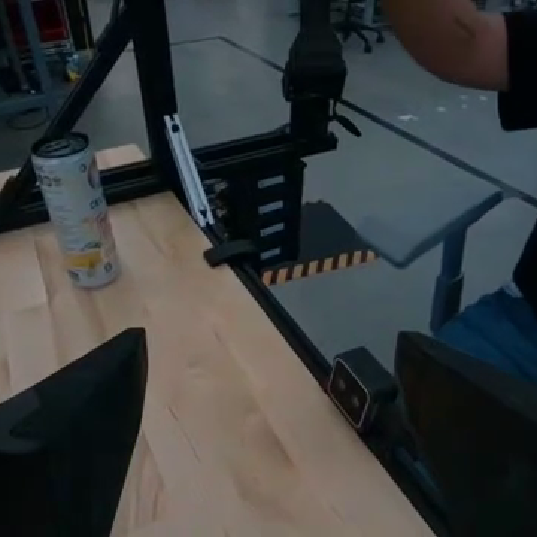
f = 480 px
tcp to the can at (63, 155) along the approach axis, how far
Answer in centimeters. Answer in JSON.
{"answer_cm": 34.8}
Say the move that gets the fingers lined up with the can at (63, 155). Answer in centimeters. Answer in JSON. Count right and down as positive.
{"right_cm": -17.1, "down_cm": -0.6}
